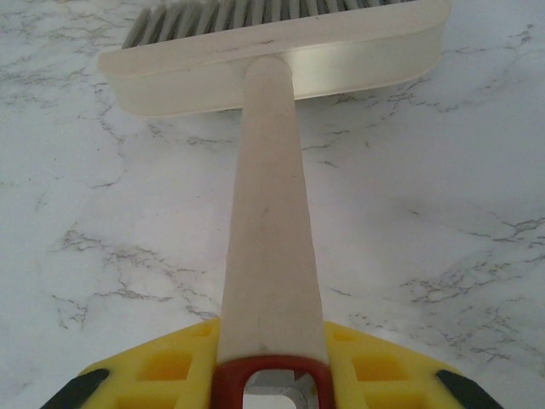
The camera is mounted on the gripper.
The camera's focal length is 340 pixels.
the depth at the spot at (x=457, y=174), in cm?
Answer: Somewhere near 16.9 cm.
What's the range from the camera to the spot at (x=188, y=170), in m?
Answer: The spot at (x=188, y=170) sits about 0.206 m away.
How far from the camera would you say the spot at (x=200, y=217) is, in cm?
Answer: Roughly 19.1 cm from the viewpoint.
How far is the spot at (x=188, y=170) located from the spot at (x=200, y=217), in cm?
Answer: 3.4 cm or so.
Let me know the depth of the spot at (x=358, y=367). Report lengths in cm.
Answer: It's roughly 7.1 cm from the lens.
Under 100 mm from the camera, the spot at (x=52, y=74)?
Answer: no
